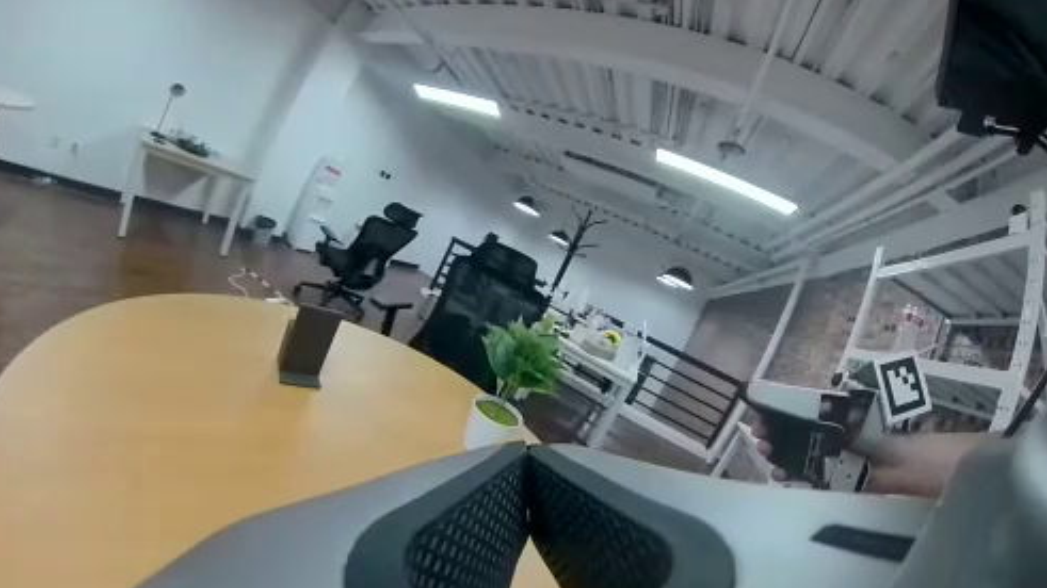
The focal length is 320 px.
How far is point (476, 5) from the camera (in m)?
2.354
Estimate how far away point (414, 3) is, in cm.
263.3
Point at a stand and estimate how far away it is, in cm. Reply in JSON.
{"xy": [305, 341], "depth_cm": 52.5}
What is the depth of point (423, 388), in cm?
75.7
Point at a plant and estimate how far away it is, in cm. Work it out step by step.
Location: (523, 365)
Edge pixels: (517, 319), (531, 395)
Apparent size = sqrt((531 - 517)**2 + (395 - 319)**2) = 77 px
True size ~ 14.9 cm
Distance from the camera = focal length * true size / apparent size = 320 * 14.9 / 77 = 61.9 cm
